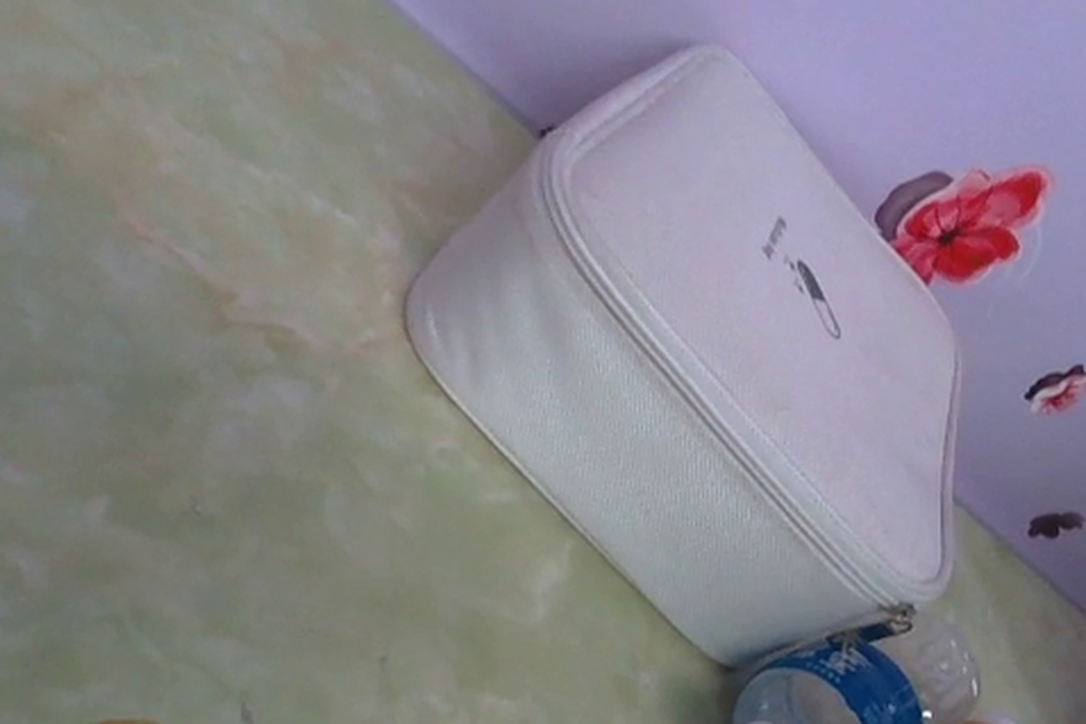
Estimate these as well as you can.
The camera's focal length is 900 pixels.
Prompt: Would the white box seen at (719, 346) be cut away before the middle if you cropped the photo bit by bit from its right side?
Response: yes

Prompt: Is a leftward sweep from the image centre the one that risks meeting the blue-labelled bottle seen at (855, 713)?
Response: no

